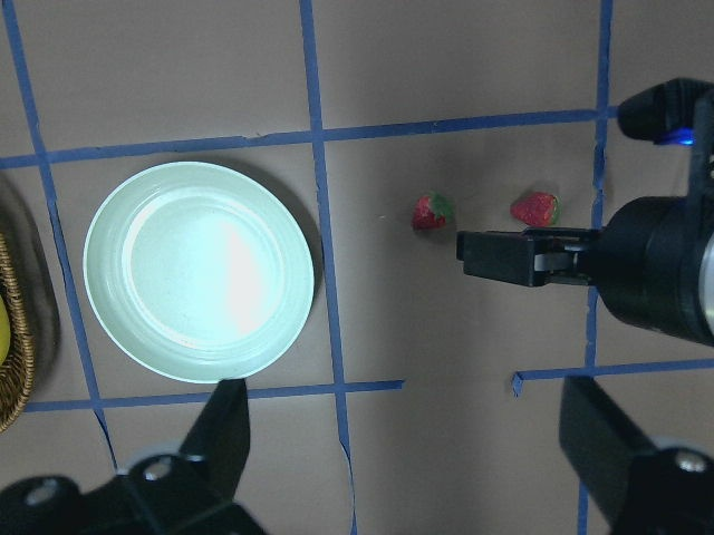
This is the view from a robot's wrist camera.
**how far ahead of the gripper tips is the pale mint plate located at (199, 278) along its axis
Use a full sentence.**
To be level with the pale mint plate located at (199, 278), the gripper must still advance 12 inches.

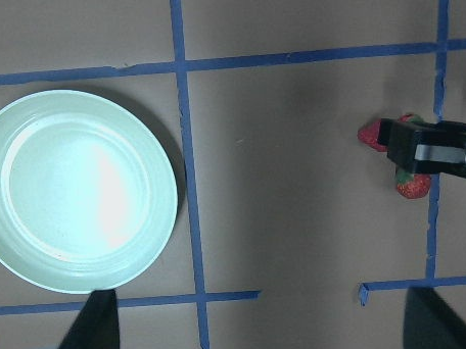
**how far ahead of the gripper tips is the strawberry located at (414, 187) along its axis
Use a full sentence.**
To be level with the strawberry located at (414, 187), the gripper must still advance 11 inches.

